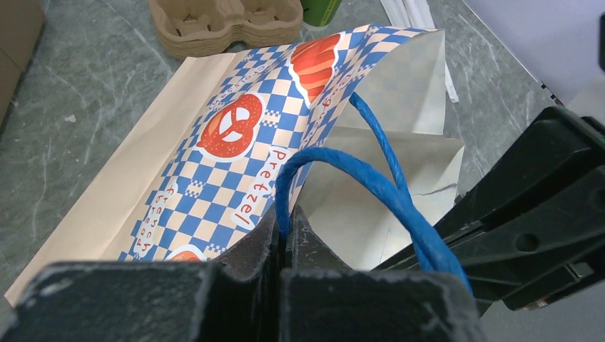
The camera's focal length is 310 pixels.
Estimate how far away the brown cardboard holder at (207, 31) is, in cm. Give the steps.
Actual size ≈ 19.9 cm
Opposite edges: (157, 29), (300, 29)
Apparent size = 300 - 157 = 143 px
Distance = focal length * actual size / apparent size = 310 * 19.9 / 143 = 43.1 cm
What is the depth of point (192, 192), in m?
0.20
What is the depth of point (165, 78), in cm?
45.8
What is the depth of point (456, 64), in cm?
60.7
